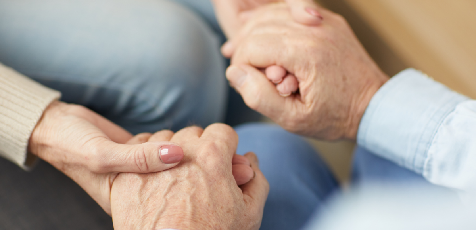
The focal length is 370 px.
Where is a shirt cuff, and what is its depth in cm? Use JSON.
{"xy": [406, 118], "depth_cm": 28.7}
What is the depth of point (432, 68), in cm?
32.8
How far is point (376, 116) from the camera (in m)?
0.302
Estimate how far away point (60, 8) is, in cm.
33.9
